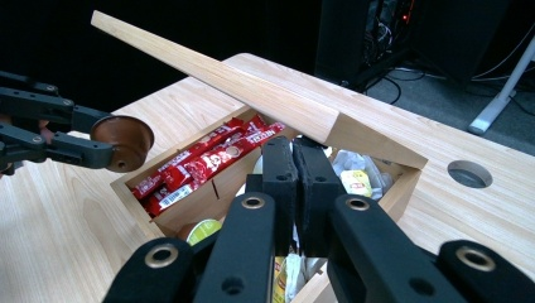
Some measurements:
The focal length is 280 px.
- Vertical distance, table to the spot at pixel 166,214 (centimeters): 7.2
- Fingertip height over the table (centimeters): 20.2
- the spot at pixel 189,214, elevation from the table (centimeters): 5.2
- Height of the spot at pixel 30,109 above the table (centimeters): 17.4
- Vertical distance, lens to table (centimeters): 28.3
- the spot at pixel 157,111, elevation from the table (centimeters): 0.0
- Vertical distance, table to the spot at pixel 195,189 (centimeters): 7.5
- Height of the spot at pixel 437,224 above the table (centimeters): 0.0
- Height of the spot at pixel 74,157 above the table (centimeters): 15.3
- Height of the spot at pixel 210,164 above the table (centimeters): 8.2
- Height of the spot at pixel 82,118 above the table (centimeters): 15.9
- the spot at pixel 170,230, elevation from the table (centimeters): 5.0
